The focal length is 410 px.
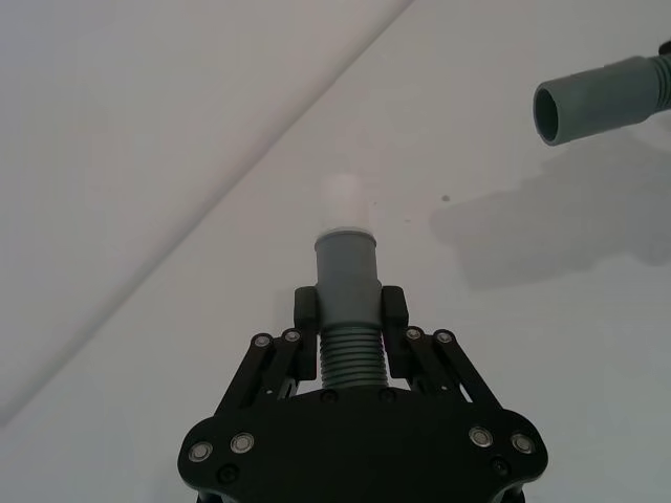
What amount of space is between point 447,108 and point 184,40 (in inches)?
8.50

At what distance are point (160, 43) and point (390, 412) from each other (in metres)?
0.327

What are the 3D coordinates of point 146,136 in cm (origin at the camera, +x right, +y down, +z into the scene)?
(-15.5, -9.6, 33.9)

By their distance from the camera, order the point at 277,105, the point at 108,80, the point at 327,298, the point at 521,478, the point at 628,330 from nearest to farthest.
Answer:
the point at 521,478, the point at 327,298, the point at 628,330, the point at 108,80, the point at 277,105

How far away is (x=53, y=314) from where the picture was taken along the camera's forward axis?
32.4 cm

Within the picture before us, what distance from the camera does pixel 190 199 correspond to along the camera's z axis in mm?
373

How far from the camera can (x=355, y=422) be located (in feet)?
0.325

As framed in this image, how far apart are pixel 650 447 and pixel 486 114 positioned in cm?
23.6

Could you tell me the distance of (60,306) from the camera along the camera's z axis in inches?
12.85

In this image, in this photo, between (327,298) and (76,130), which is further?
(76,130)

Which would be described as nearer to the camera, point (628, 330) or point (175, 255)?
point (628, 330)

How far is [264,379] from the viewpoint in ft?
0.416

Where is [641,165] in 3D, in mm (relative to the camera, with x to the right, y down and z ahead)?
(202, -58, 269)

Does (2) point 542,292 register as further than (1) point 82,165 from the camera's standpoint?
No

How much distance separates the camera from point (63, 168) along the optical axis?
307 millimetres

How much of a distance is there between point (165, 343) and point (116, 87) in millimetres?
194

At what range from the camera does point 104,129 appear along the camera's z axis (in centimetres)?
31.4

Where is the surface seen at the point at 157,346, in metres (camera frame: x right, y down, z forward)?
(-0.117, 0.062, 0.271)

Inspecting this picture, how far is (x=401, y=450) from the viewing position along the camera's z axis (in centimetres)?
9.2

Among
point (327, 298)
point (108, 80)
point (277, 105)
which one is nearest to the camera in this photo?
point (327, 298)

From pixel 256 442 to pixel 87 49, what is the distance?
11.97 inches

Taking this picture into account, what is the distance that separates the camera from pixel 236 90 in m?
0.377

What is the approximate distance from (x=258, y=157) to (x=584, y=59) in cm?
28.5
